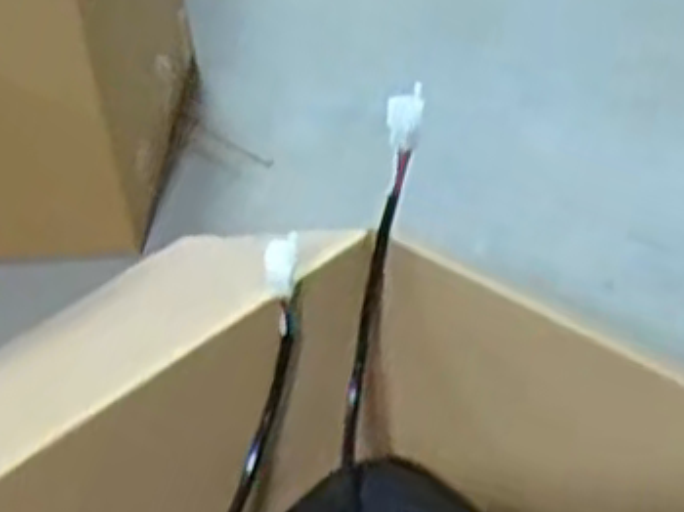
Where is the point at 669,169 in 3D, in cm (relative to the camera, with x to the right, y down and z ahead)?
(38.5, -10.3, 147.6)

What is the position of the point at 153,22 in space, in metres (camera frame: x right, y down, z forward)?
(-0.247, -0.306, 1.601)

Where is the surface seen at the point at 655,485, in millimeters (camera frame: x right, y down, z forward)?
(160, 117, 651)

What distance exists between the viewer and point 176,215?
153.2cm

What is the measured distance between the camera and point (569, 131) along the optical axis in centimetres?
145.6

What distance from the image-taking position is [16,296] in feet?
4.070

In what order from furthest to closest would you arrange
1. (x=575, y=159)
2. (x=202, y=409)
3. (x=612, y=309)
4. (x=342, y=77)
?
(x=342, y=77)
(x=575, y=159)
(x=612, y=309)
(x=202, y=409)

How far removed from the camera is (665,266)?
1.289 meters

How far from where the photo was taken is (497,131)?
1531 millimetres

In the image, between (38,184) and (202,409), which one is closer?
(202,409)

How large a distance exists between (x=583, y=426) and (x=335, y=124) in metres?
0.908

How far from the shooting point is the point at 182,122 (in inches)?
58.77

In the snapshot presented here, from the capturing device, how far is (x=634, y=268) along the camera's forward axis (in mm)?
1289

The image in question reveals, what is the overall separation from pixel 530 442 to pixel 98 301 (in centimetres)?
31.4

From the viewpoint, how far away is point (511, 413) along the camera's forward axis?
679mm

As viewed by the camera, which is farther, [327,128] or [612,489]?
[327,128]

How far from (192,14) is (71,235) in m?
0.441

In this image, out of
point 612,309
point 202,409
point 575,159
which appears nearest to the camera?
point 202,409

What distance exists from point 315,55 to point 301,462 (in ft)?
2.578

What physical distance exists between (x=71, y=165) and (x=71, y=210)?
6.1cm

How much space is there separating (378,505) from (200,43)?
3.529 ft

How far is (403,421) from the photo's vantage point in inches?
32.03
